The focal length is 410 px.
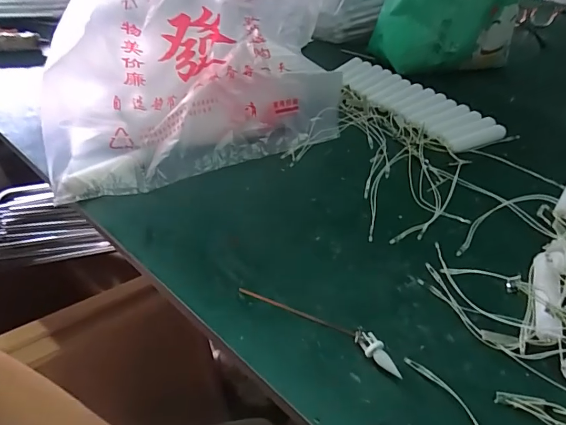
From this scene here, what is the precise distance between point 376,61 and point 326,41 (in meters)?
0.125

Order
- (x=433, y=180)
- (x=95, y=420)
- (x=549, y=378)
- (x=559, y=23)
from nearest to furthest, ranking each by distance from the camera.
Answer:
(x=549, y=378) < (x=95, y=420) < (x=433, y=180) < (x=559, y=23)

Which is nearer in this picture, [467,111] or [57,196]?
[57,196]

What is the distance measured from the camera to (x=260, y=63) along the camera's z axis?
47.8cm

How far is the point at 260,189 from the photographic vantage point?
45.5 centimetres

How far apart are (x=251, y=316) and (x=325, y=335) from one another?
6.0 centimetres

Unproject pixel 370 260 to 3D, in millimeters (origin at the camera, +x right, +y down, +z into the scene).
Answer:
(80, 44, 379)

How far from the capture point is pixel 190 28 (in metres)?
0.482

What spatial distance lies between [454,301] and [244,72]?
0.328m

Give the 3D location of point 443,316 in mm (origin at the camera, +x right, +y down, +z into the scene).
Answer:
(130, 84, 333)

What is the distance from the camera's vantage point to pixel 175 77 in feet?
1.569

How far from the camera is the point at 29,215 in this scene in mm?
1032

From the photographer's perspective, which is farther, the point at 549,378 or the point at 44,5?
the point at 44,5

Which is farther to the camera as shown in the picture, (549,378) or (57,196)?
(57,196)

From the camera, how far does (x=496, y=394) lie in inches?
11.12

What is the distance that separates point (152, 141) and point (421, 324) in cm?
33.6

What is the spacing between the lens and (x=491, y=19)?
591mm

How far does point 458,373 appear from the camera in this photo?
0.299 m

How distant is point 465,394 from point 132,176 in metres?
0.366

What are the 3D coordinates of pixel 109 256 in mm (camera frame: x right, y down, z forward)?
(-428, 110, 1013)

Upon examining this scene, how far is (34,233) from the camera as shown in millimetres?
1008

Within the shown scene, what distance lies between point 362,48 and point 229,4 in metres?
0.333

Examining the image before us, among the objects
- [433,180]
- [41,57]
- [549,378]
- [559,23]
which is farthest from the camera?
[559,23]
